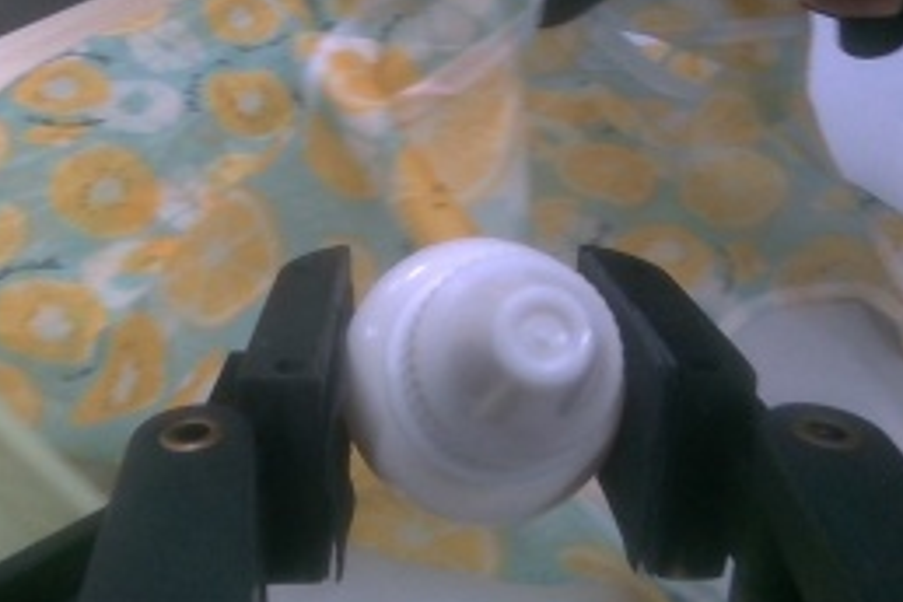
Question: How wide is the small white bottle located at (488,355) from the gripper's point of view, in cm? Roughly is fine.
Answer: 3

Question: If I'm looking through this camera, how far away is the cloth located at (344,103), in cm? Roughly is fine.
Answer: 19

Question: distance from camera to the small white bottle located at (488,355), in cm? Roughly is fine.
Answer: 7

